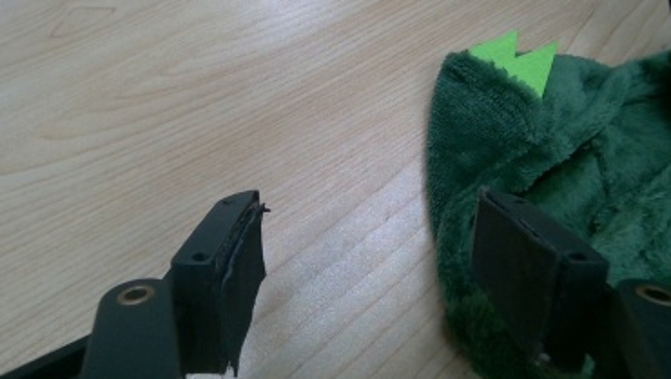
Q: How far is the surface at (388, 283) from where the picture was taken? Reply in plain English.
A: Close to 0.138m.
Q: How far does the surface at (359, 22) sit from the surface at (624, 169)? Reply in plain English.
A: Roughly 0.129m in a straight line.
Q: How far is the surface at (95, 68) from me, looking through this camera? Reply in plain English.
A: Roughly 0.172m.
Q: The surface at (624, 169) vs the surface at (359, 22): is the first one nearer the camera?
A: Yep
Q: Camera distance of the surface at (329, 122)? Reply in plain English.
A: That's 0.166m.
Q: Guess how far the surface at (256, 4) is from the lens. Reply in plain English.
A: The depth is 0.195m.
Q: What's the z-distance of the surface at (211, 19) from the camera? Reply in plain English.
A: Estimated at 0.189m.
